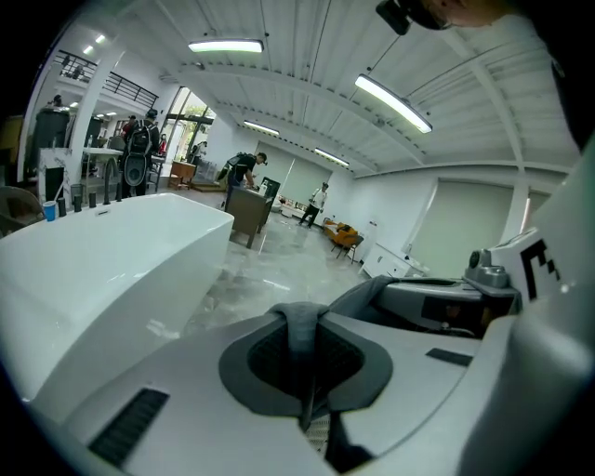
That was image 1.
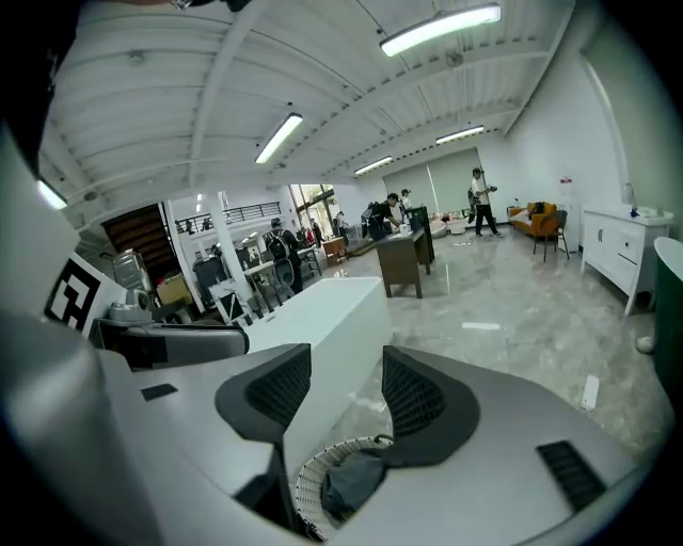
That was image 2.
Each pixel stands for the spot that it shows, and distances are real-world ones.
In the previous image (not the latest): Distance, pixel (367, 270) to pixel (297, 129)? 4.11 m
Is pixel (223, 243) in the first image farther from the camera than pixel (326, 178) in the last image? No
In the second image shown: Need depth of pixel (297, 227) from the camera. 5.01 m
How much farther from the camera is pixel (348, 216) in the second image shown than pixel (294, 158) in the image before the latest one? 1.01 m
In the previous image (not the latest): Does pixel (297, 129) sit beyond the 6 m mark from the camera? No
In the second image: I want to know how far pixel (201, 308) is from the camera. 2.58 m
